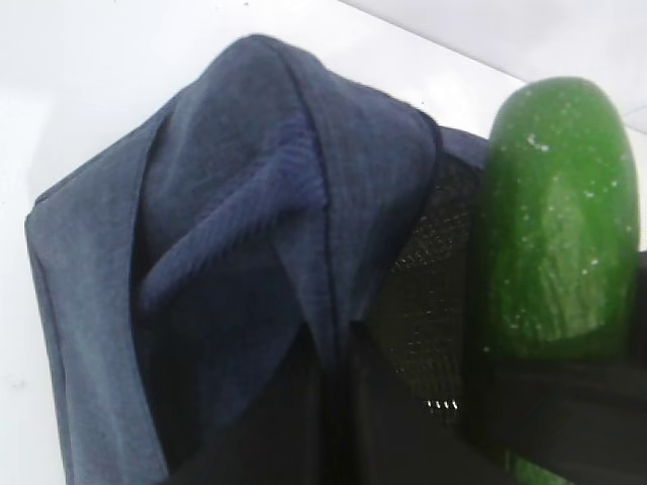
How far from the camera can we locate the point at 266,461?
0.066 metres

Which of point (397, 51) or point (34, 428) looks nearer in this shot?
point (34, 428)

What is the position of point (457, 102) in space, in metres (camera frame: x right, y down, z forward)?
(0.115, -0.106, 0.428)

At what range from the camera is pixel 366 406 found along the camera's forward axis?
0.080 m

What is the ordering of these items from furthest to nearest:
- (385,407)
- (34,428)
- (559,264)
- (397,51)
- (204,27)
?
(397,51)
(204,27)
(34,428)
(559,264)
(385,407)

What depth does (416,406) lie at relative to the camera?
0.265 feet

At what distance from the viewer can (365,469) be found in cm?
6.4

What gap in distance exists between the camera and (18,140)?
246mm

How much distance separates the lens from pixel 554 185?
10.3 centimetres

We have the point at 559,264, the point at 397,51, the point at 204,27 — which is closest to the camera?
the point at 559,264

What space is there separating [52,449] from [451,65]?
39.6cm

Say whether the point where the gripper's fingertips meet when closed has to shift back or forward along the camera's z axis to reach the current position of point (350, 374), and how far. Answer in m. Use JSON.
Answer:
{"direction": "back", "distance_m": 0.029}

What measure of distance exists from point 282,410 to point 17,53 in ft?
0.846

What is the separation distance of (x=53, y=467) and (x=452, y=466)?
0.734 feet

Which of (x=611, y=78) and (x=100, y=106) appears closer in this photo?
(x=100, y=106)

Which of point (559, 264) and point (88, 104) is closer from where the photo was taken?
point (559, 264)

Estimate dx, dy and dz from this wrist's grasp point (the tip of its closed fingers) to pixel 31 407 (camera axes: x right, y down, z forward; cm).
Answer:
(-13.3, 4.9, 10.4)

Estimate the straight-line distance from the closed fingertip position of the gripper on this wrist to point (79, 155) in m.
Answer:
0.201

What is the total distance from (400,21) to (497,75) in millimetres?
117

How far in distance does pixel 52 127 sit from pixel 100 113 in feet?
0.082

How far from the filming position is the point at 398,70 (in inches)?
15.73

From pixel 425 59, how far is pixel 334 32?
0.298 ft

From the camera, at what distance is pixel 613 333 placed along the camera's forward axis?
10.3cm

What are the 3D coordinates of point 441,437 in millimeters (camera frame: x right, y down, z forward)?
(17, 30, 72)

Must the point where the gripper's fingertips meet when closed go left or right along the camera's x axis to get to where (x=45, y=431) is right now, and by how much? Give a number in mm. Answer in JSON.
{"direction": "left", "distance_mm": 127}

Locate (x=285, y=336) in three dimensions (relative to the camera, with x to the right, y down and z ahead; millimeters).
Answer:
(-8, 23, 105)

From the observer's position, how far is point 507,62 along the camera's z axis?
0.463 metres
